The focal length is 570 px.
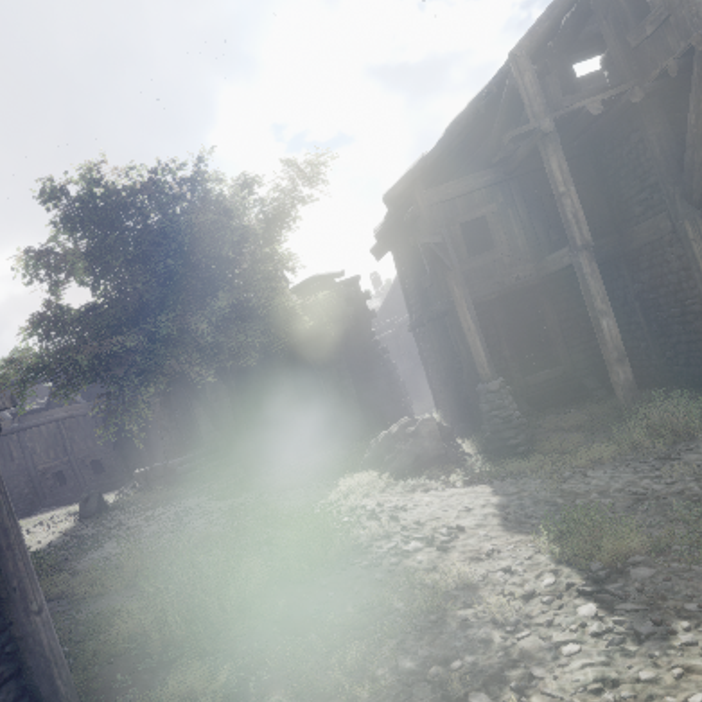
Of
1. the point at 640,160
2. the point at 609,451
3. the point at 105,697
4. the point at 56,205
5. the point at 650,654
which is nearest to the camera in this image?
the point at 650,654

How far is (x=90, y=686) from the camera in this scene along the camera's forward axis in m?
6.35

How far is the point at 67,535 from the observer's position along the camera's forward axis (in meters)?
16.0

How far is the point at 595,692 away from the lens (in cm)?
457

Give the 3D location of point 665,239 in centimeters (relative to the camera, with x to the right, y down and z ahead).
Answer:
(698, -247, 1352)

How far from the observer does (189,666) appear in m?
6.00

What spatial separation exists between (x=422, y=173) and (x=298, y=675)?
12.6 meters

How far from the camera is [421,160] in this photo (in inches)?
603

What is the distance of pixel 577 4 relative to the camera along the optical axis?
1379 centimetres

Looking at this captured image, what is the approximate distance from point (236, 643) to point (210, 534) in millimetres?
5173

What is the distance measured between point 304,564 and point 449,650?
266cm

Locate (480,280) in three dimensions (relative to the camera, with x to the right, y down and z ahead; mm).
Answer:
(3301, -1800, 15300)

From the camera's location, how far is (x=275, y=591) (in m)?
7.44

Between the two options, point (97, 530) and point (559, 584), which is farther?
point (97, 530)

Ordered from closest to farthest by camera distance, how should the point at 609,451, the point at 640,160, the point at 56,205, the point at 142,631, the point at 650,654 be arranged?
the point at 650,654, the point at 142,631, the point at 609,451, the point at 640,160, the point at 56,205

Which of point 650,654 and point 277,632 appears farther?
point 277,632

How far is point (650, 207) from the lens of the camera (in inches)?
544

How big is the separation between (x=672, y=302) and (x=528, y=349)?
6.31m

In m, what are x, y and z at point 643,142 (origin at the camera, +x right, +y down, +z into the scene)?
(6.41, -4.59, 13.37)

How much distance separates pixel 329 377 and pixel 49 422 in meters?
20.9

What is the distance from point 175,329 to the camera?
16376mm

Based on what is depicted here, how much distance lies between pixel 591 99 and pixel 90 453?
109 feet

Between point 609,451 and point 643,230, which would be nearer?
point 609,451
